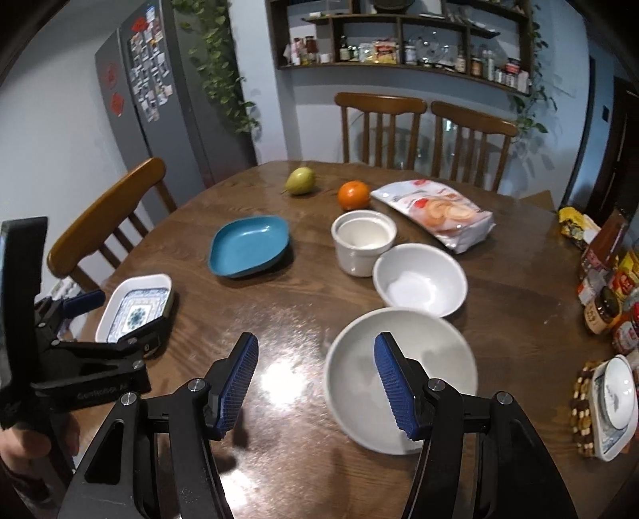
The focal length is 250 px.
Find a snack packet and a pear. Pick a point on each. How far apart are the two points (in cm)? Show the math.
Snack packet: at (431, 204), depth: about 37.5 cm
Pear: at (300, 181), depth: about 48.0 cm
Offset across the image: about 23.9 cm
Depth offset = 48.0 - 37.5 = 10.5 cm
Straight-line distance = sqrt(offset across the image^2 + depth offset^2) = sqrt(23.9^2 + 10.5^2) = 26.1 cm
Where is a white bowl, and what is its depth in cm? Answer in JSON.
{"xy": [418, 276], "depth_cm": 32.2}
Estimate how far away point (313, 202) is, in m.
0.489
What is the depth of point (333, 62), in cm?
86.9
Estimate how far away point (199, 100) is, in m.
0.908
